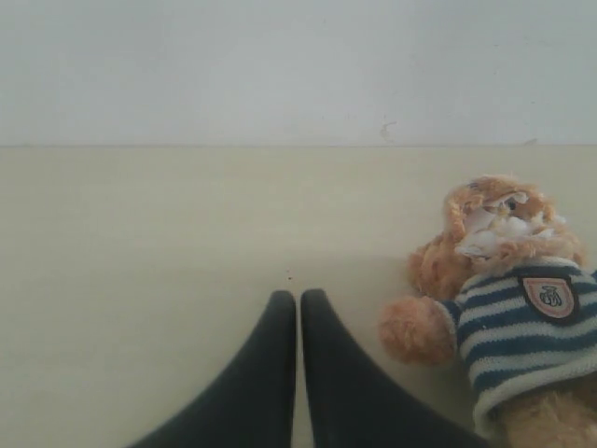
The distance from the camera to pixel [13, 198] is 551 mm.
The distance from the camera to pixel [559, 115] is 665 mm.
The distance from the camera to pixel [500, 299] is 305 mm.
The distance from the camera to pixel [588, 70] is 630 mm.
The distance from the camera to pixel [90, 251] is 461 mm.
The distance from the camera to pixel [581, 379] is 256 mm.
The distance from the camera to pixel [81, 140] is 679 mm.
Measured point to point, pixel [13, 198] and pixel [588, 70] are 757 mm apart.
